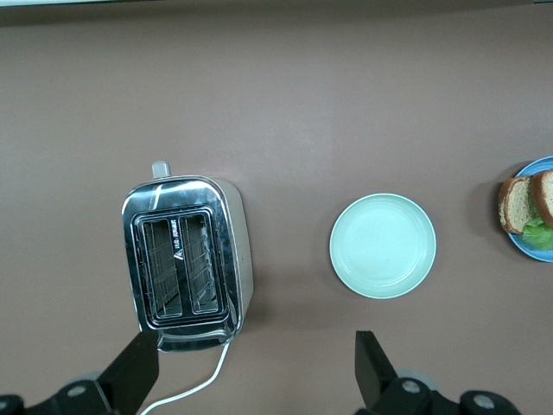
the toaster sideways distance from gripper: 5.0 inches to the left
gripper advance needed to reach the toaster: 12.9 inches
